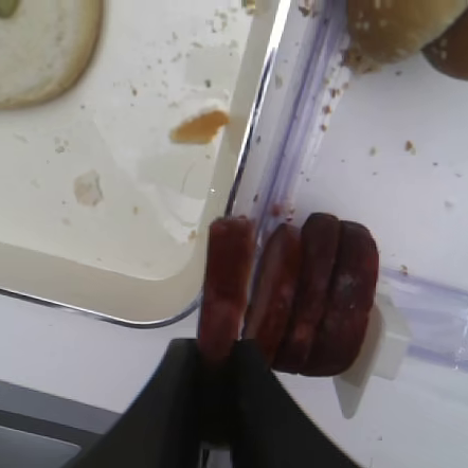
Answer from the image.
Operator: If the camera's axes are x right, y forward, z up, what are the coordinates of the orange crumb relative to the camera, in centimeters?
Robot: (-0.6, 20.0, 4.3)
